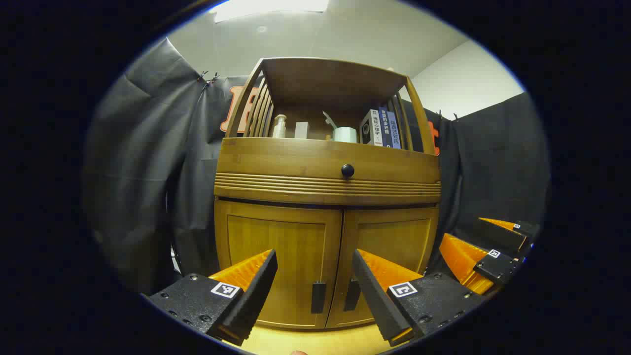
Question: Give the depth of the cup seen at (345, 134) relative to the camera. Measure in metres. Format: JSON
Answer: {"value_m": 0.469}

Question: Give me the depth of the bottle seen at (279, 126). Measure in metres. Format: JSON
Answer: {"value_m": 0.556}

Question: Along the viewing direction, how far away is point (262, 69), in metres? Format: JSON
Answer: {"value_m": 0.452}

